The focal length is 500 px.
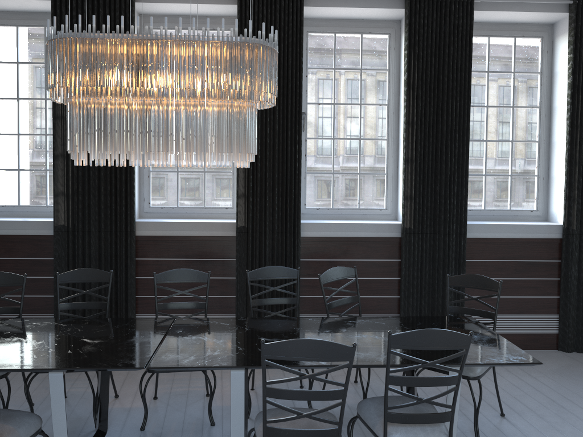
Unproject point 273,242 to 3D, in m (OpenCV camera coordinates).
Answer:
(-0.17, 0.41, 4.64)

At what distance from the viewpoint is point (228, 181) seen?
5.02 metres

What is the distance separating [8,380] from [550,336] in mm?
4574

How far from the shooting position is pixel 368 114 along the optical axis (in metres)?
5.05

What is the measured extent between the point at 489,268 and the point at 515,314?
20.3 inches

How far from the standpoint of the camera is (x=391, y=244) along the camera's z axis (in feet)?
15.6

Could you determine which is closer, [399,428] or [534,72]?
[399,428]

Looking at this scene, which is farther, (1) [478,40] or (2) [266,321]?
(1) [478,40]

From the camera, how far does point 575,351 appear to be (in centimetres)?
480

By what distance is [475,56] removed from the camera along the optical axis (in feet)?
16.6

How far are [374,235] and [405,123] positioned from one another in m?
1.08

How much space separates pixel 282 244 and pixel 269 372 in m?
1.12

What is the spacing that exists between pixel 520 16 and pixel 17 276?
4.89m

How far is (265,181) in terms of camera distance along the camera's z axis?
4.62 meters

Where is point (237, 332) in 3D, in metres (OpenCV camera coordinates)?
(-0.33, 0.81, 3.04)

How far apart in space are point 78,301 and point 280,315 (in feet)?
6.58

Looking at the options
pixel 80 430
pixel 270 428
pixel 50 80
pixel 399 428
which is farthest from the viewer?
pixel 80 430

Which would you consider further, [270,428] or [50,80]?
[50,80]

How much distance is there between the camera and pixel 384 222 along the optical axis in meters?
4.78

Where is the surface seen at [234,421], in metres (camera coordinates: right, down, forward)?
(-0.29, 1.14, 2.58)

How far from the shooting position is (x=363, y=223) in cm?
472

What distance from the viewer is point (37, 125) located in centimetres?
492

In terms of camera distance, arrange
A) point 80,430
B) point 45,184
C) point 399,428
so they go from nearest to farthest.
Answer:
1. point 399,428
2. point 80,430
3. point 45,184
